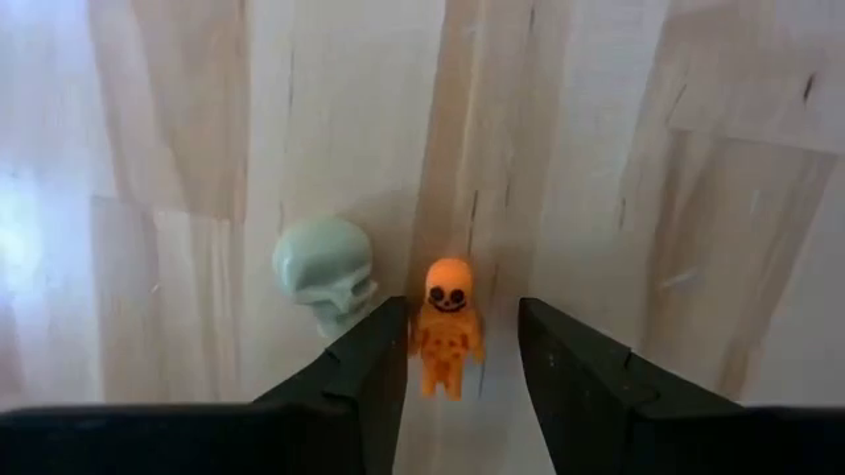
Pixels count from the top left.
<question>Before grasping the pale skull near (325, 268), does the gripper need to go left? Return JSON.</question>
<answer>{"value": true}</answer>
